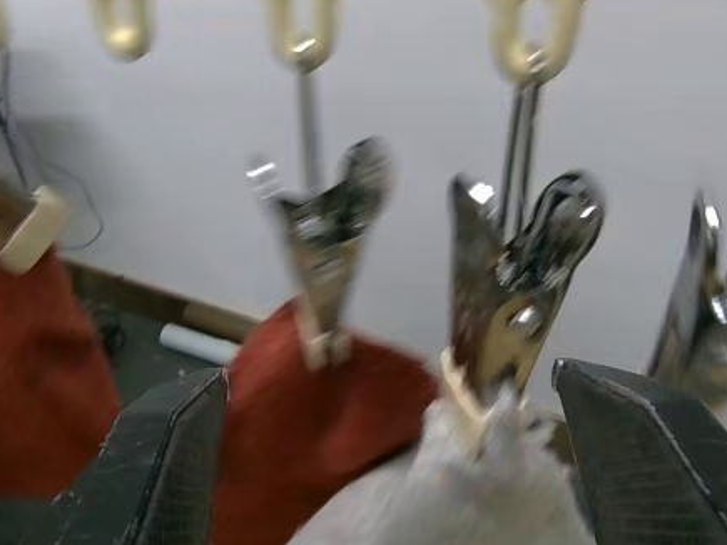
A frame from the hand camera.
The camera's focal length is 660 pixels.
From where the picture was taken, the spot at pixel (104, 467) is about 0.069 m away.
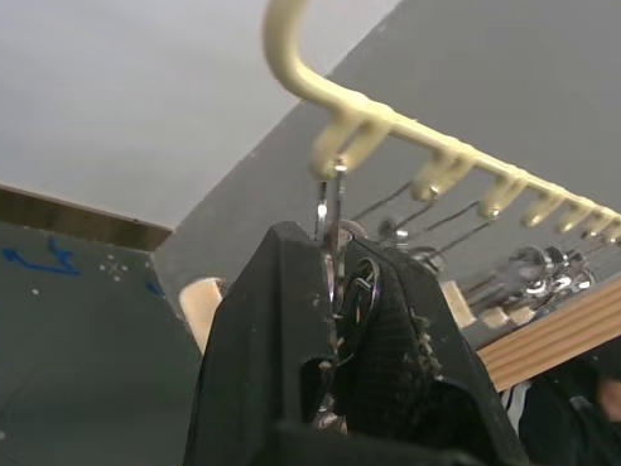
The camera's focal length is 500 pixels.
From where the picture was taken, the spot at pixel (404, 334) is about 0.070 m away.
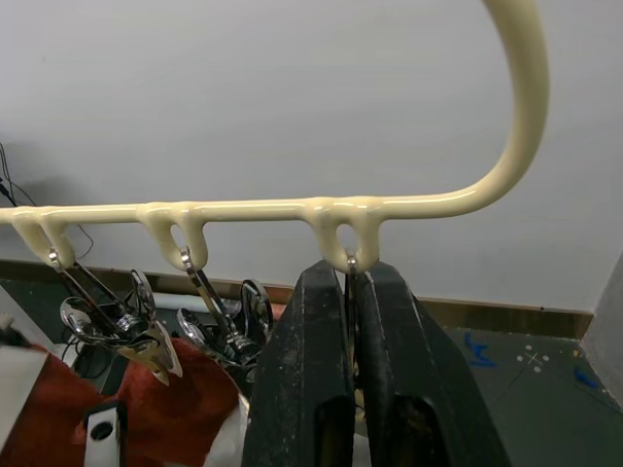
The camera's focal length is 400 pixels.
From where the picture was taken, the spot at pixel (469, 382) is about 0.063 m away.
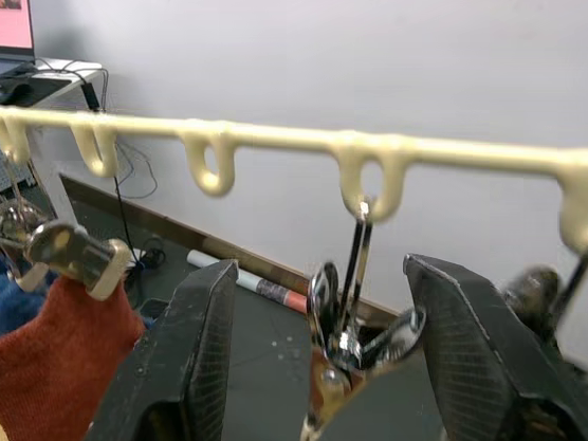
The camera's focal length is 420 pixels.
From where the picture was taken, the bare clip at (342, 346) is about 0.100 m away.
